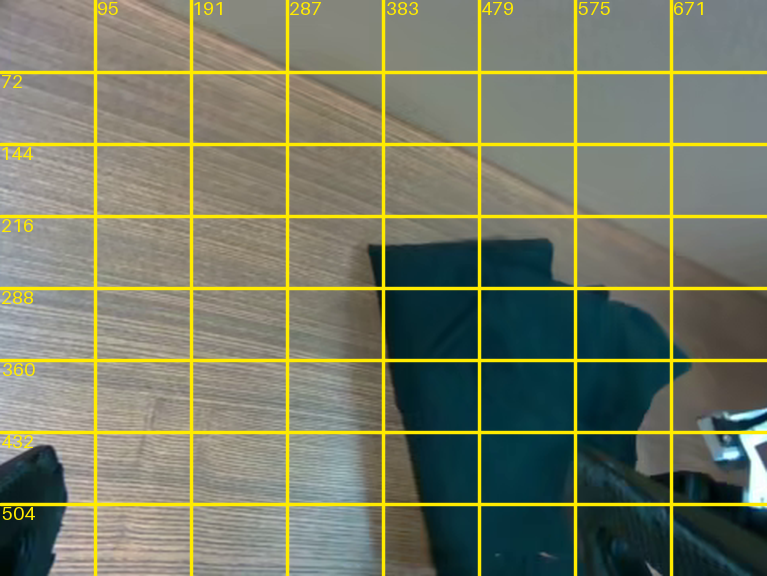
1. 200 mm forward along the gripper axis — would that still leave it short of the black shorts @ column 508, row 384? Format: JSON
{"answer": true}
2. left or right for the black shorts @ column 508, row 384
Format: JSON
{"answer": "right"}
